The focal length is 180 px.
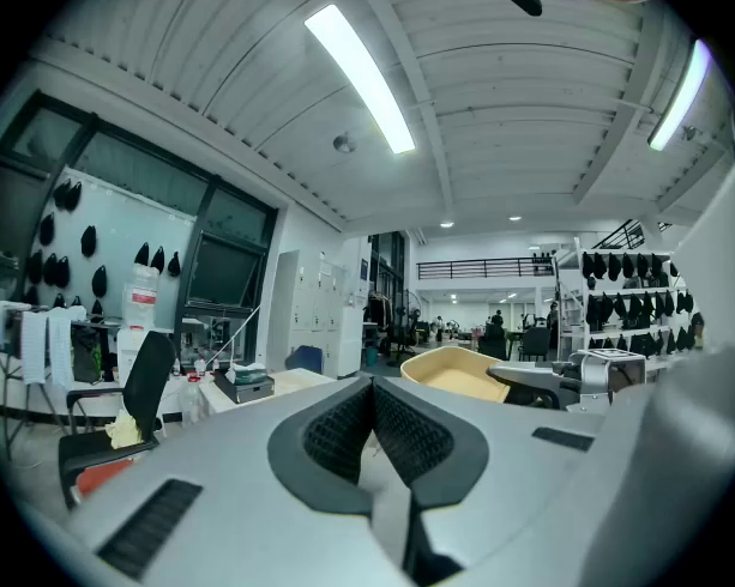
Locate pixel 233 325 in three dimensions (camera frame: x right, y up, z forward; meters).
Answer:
(-1.950, -0.471, 2.286)

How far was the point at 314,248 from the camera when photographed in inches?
125.51

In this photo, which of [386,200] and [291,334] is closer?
[291,334]

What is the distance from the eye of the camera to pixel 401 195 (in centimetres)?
282.2

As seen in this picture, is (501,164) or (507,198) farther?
(507,198)

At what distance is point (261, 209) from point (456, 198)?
3263 millimetres

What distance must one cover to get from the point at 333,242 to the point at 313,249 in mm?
639

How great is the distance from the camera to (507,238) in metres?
5.184

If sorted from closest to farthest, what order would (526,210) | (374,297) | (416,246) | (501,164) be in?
(501,164) → (526,210) → (374,297) → (416,246)

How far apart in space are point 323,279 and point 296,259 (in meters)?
0.523

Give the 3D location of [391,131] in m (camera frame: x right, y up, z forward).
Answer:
(0.210, 1.466, 1.289)

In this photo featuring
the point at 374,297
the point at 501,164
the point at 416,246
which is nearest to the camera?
the point at 501,164

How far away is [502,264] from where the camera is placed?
5170mm

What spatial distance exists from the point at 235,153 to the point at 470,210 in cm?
365.2

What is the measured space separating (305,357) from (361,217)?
2929mm

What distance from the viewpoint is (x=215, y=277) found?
2.079 metres

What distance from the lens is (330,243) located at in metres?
3.563

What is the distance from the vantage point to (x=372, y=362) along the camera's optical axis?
12.568 ft

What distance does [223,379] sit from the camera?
76.5cm

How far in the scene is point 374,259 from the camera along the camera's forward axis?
5555mm

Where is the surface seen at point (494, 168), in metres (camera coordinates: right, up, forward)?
(1.742, 1.720, 1.864)

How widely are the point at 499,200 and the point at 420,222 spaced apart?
1474 mm

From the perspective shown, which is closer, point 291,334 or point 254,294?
point 291,334
